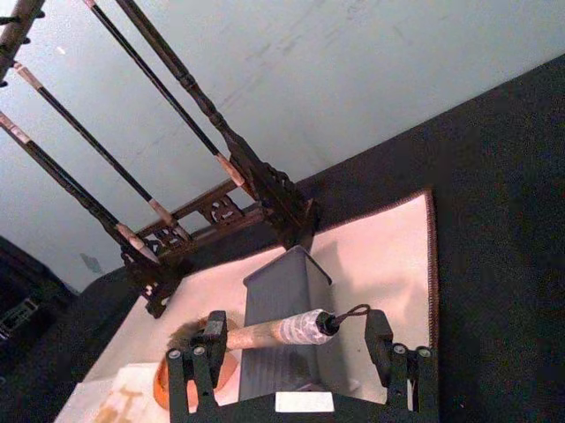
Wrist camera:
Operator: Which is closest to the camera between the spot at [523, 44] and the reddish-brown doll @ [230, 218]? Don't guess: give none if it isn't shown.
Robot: none
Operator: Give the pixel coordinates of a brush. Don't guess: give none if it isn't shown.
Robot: [266, 333]
